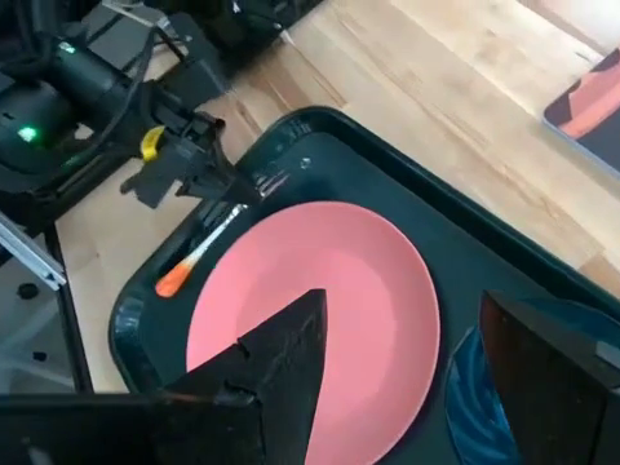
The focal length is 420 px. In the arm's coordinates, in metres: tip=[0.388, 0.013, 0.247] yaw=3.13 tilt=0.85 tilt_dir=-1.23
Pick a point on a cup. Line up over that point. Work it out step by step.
Cup: at (472, 386)
Going straight down, the gripper lands at: (501, 383)
Error right in the image: about -0.023 m
Error up in the image: about -0.002 m
Image right, in the arm's axes = (cos(yaw), sin(yaw)) = (cos(3.13), sin(3.13)) = (-1.000, 0.012)
Image up, in the arm's axes = (-sin(yaw), cos(yaw)) = (-0.012, -1.000)
Move = error right * image right + error up * image up = -0.023 * (-1.000, 0.012) + (-0.002) * (-0.012, -1.000) = (0.023, 0.002) m
Goal = tip + move = (0.388, 0.013) + (0.023, 0.002) = (0.411, 0.015) m
Length of the move = sqrt(0.023^2 + 0.002^2) = 0.023 m
Lined up to begin with (within 0.02 m)? 0.023 >= 0.02, so no
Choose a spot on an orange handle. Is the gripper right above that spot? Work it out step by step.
Orange handle: at (180, 271)
Going straight down, the gripper lands at: (501, 383)
Error right in the image: about -0.321 m
Error up in the image: about 0.120 m
Image right, in the arm's axes = (cos(yaw), sin(yaw)) = (cos(3.13), sin(3.13)) = (-1.000, 0.012)
Image up, in the arm's axes = (-sin(yaw), cos(yaw)) = (-0.012, -1.000)
Move = error right * image right + error up * image up = -0.321 * (-1.000, 0.012) + 0.120 * (-0.012, -1.000) = (0.320, -0.124) m
Goal = tip + move = (0.388, 0.013) + (0.320, -0.124) = (0.708, -0.111) m
Length of the move = sqrt(0.320^2 + (-0.124)^2) = 0.343 m
Lined up (within 0.02 m)? 0.343 >= 0.02, so no
